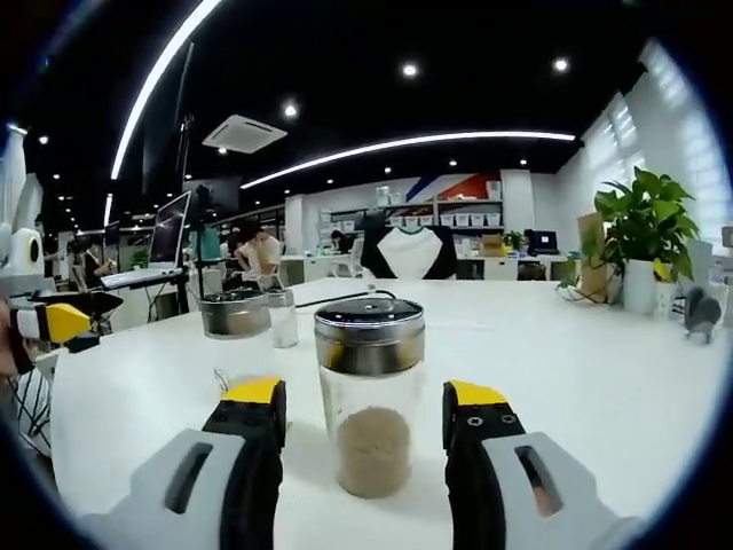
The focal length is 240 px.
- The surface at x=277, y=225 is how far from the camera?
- Looks like 5.87 meters.
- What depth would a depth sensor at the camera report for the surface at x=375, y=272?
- I'd estimate 1.16 meters.
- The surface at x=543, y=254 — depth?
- Estimated at 2.37 meters.
